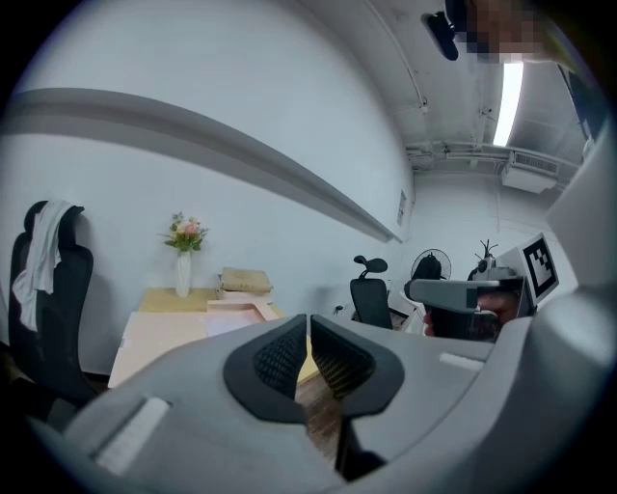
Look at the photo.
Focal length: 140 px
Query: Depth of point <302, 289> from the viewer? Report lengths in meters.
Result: 1.137 m.
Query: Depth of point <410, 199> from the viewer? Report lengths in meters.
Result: 2.439 m.
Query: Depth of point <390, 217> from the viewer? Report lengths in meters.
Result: 1.815 m.
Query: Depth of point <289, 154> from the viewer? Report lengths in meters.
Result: 0.666 m.
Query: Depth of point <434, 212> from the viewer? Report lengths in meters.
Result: 2.305 m.
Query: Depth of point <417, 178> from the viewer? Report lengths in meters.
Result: 2.573 m.
